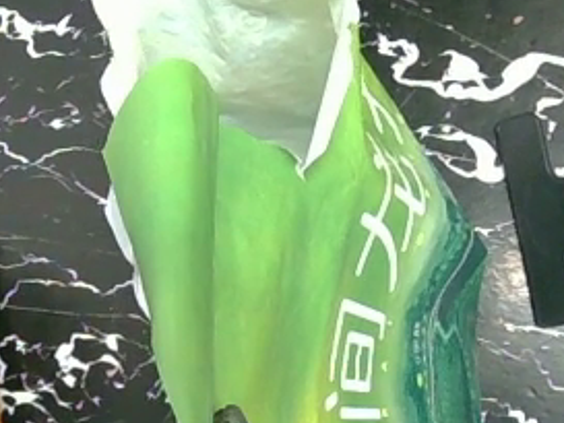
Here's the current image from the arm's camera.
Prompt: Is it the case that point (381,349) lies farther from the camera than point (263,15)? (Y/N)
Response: Y.

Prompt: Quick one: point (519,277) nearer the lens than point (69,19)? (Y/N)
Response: Y.

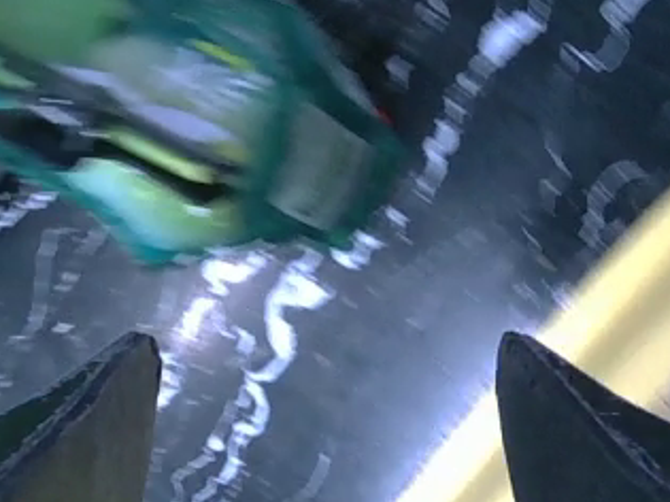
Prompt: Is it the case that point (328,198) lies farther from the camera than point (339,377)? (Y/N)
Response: N.

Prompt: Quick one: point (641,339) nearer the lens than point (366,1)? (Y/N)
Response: Y.

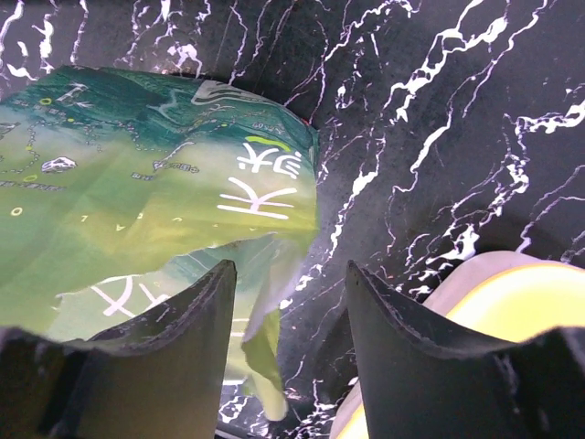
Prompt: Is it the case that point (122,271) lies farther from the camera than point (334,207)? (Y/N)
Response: N.

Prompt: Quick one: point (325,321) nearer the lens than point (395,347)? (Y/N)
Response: N.

